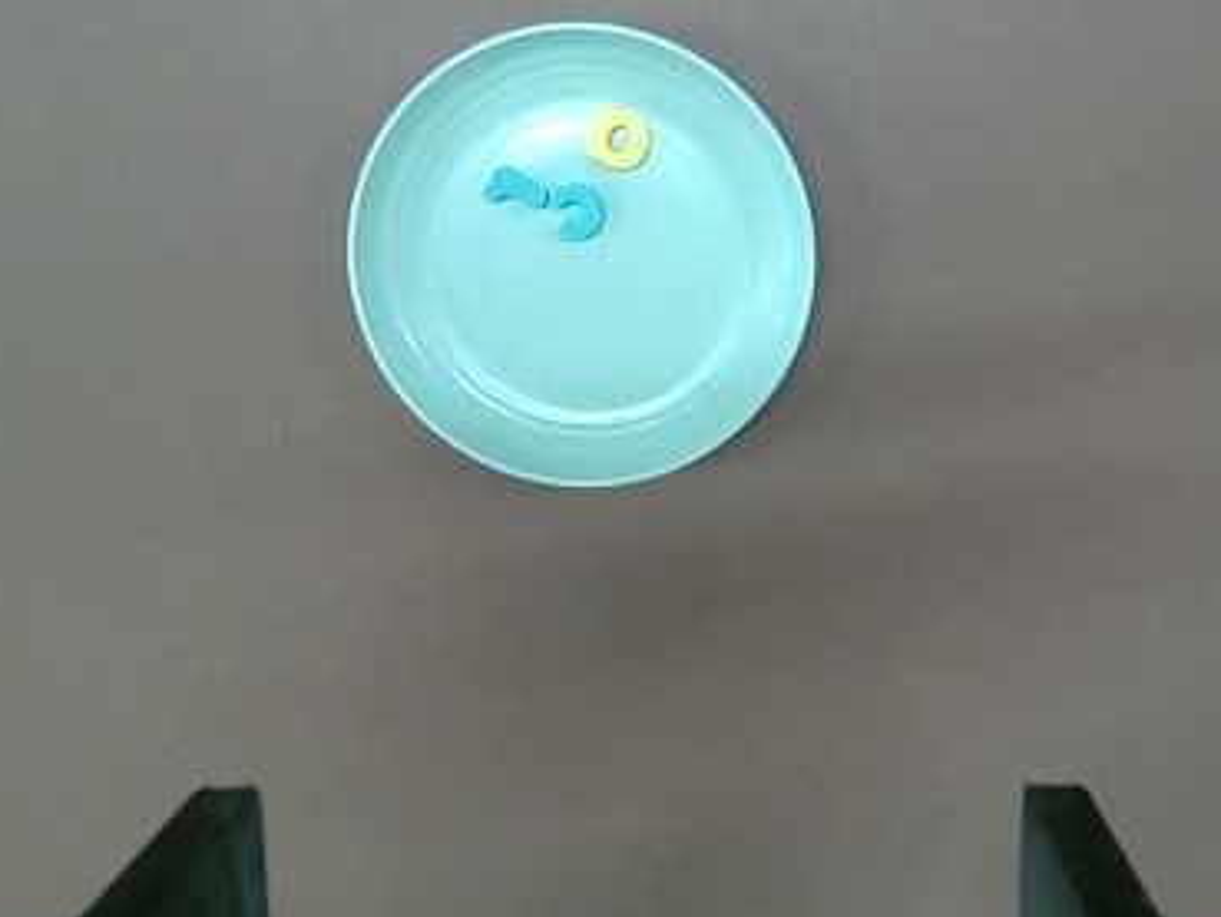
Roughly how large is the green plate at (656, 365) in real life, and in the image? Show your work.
True size ≈ 19.8 cm
Edge pixels: (349, 256), (815, 256)
Size in the image = 815 − 349 = 466 px
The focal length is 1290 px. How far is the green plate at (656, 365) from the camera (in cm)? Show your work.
Depth = focal length × true size ÷ size in the image = 1290 × 19.8 ÷ 466 = 54.8 cm
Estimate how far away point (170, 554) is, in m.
0.592
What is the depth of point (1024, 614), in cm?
59.5
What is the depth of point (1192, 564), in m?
0.591
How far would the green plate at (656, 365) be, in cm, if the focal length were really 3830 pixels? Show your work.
Depth = focal length × true size ÷ size in the image = 3830 × 19.8 ÷ 466 = 162.7 cm
